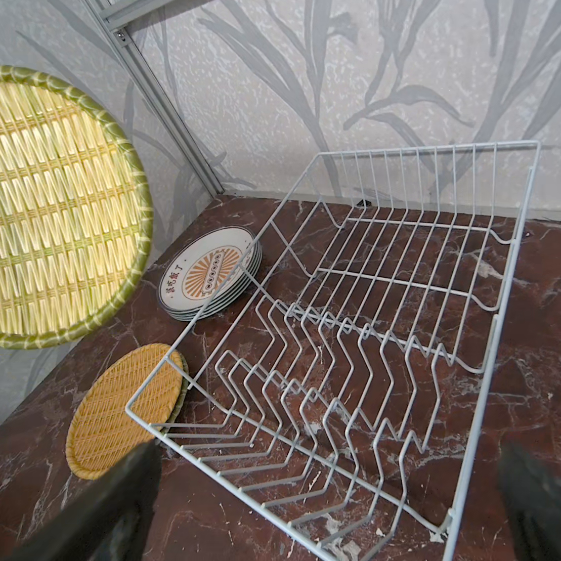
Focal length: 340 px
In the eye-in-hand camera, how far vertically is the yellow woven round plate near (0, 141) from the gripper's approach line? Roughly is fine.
54 mm up
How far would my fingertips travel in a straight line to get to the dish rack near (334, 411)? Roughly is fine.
Roughly 331 mm
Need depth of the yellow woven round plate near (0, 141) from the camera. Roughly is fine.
Roughly 233 mm
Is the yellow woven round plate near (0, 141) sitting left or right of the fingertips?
Left
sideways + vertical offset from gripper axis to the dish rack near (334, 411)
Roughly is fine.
8 mm right / 240 mm down
